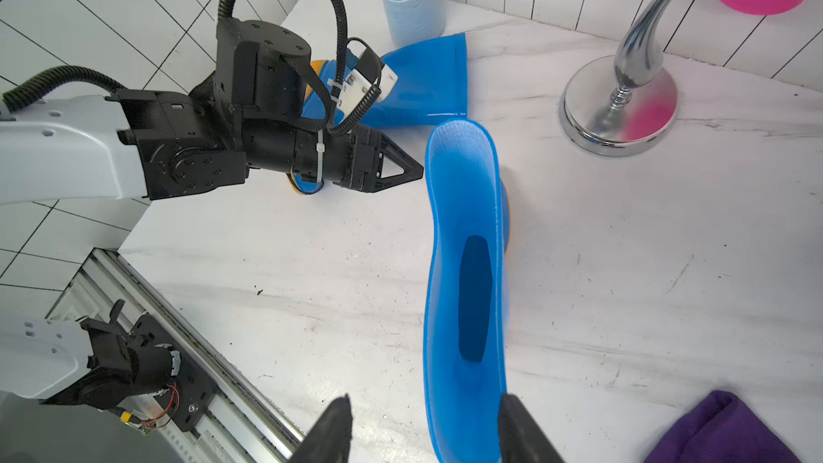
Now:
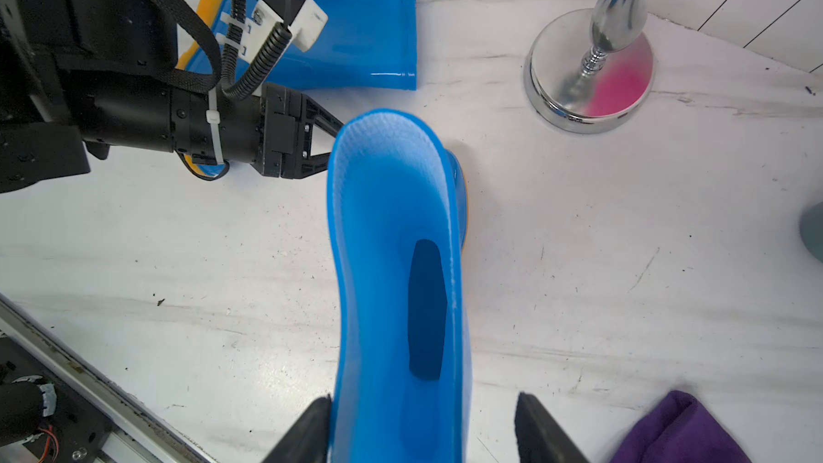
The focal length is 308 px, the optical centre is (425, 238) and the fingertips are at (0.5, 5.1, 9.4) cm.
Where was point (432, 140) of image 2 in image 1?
[489, 141]
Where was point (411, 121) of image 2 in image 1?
[475, 125]
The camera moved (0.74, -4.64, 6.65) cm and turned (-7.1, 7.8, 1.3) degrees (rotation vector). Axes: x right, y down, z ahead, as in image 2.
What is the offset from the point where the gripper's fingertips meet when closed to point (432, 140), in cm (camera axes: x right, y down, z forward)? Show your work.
Same point in image 1: (489, 141)
Lens distortion: small, but non-square pixels can throw off triangulation
Estimated depth ≈ 10.3 cm
Right of the camera ≈ 0.3 cm
Down from the camera ≈ -3.1 cm
Offset = (right, down, depth) - fingertips = (0.3, -3.1, 10.3) - (0.5, 5.1, 9.4) = (-0.2, -8.2, 0.9) cm
Would closing now pinch that exact spot? no
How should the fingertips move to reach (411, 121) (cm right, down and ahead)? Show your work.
Same point in image 1: (475, 125)
Lens distortion: small, but non-square pixels can throw off triangulation
Estimated depth ≈ 10.3 cm
Right of the camera ≈ -0.4 cm
Down from the camera ≈ -3.7 cm
Offset = (right, down, depth) - fingertips = (-0.4, -3.7, 10.3) - (0.5, 5.1, 9.4) = (-0.9, -8.8, 0.9) cm
Would closing now pinch that exact spot? no
